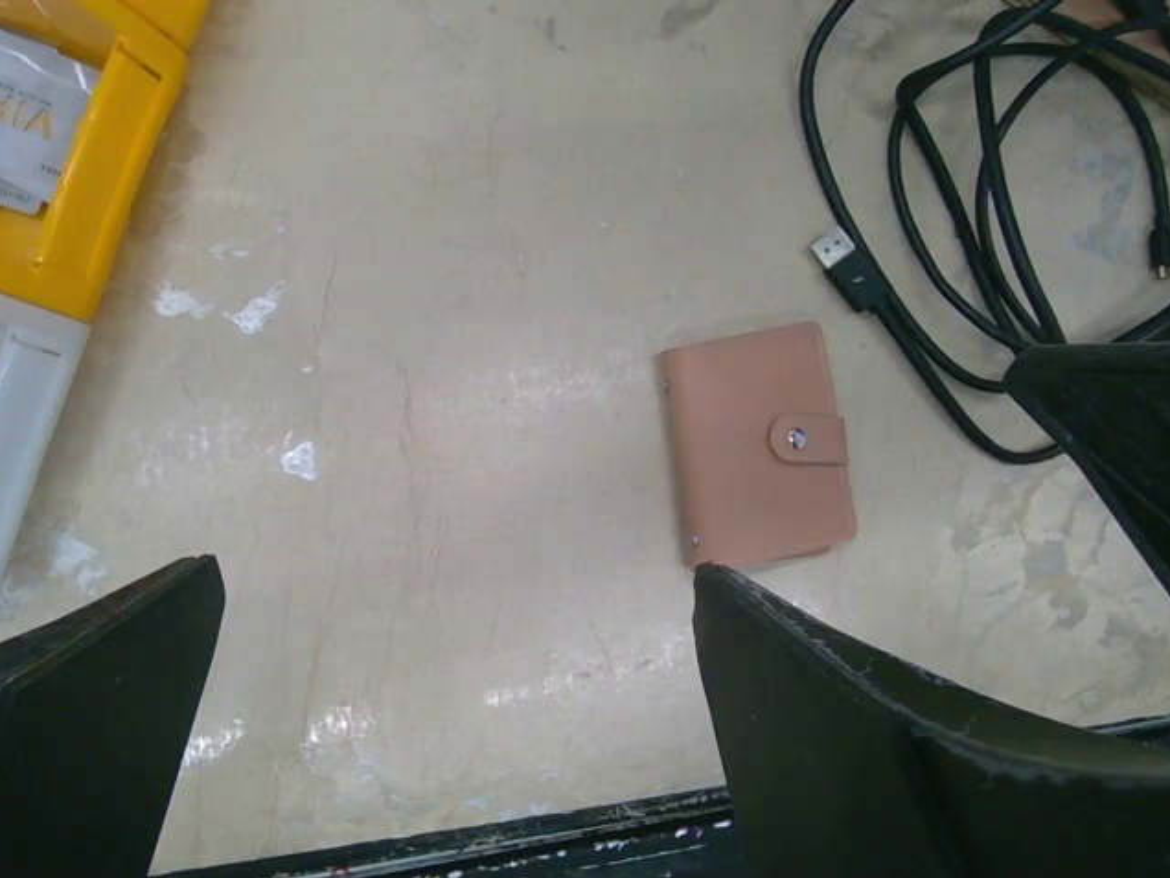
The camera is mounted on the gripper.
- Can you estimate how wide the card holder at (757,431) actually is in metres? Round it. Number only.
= 0.08
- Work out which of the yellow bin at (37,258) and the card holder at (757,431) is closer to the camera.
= yellow bin
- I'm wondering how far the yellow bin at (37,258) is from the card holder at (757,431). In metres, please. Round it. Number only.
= 0.31
